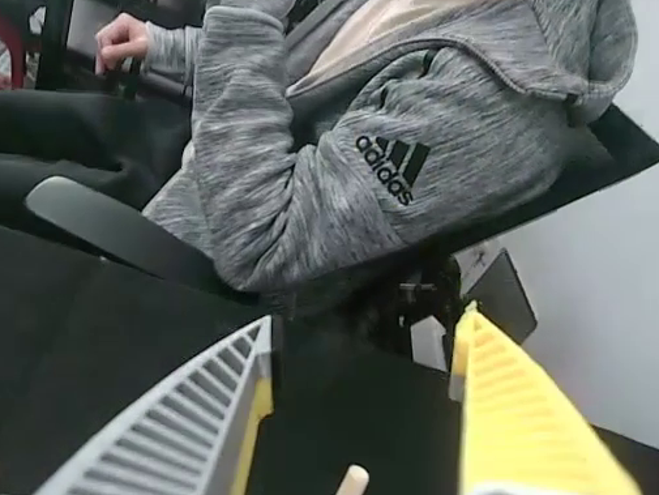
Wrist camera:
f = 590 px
**Question:** How far back from the lens is the point at x=546, y=310? I need it in centimeters. Answer in a sentence.
**Answer:** The depth is 126.2 centimetres.

**Question:** Quick one: depth of the point at x=170, y=260? I need it in centimeters. Tell me briefly.
**Answer:** Maybe 49.3 centimetres.

**Question:** So how much further back is the point at x=625, y=319 than the point at x=226, y=88, then? I need it in centimeters. Tell me briefly.
**Answer:** 61.4 centimetres.

**Question:** What's the z-distance of the point at x=366, y=348 from the camera? I need it in centimeters. Tell me briefly.
**Answer:** 48.1 centimetres, roughly.

**Question:** The point at x=239, y=392 is how far from the camera? I need it in centimeters. Tell me briefly.
**Answer:** Looks like 10.3 centimetres.

